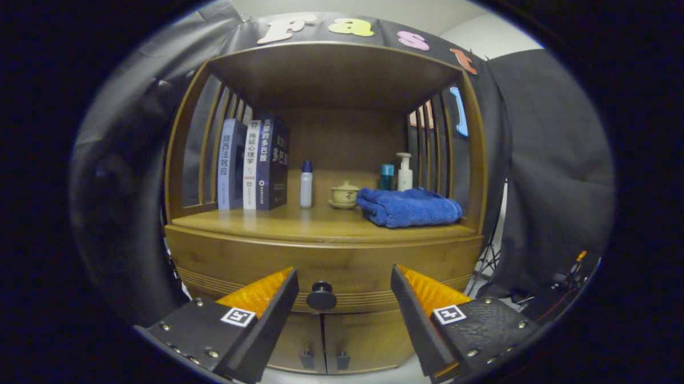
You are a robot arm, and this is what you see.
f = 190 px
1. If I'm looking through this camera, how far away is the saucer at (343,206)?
Approximately 48.8 cm.
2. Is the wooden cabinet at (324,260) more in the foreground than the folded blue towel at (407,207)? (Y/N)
Y
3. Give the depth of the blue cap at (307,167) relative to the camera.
That's 50.6 cm.
